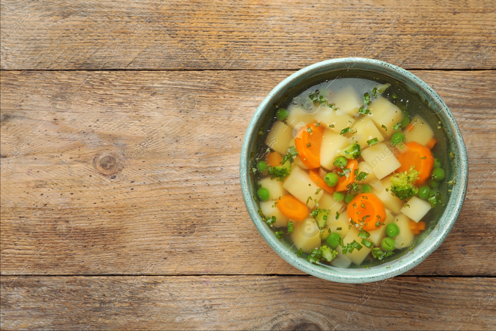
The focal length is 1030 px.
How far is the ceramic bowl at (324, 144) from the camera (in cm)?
71.6
